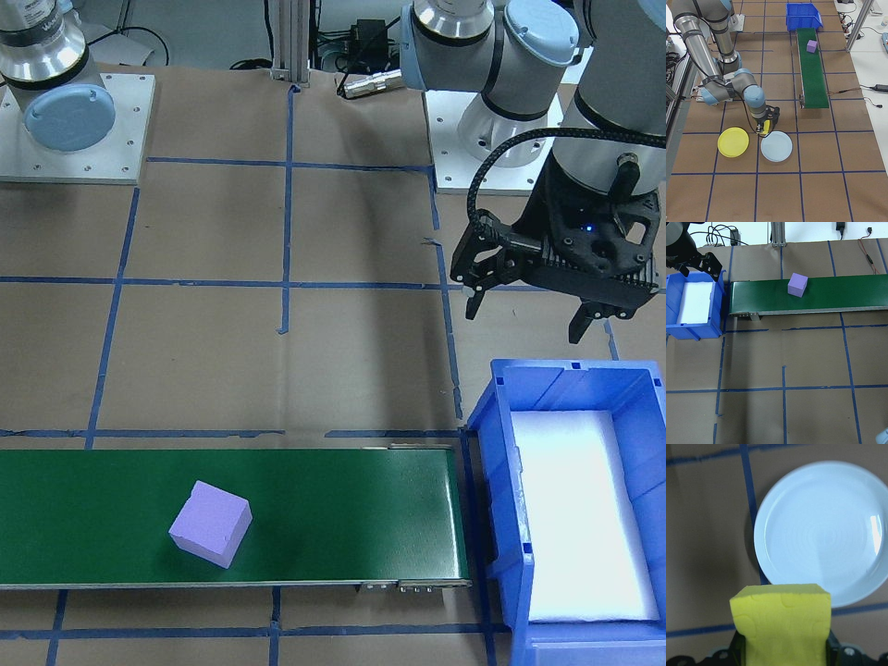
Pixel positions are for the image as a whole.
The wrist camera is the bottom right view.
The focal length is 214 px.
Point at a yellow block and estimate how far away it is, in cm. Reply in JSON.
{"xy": [781, 622], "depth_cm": 13.5}
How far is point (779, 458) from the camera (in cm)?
27.9
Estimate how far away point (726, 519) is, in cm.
28.6
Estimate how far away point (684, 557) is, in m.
0.294
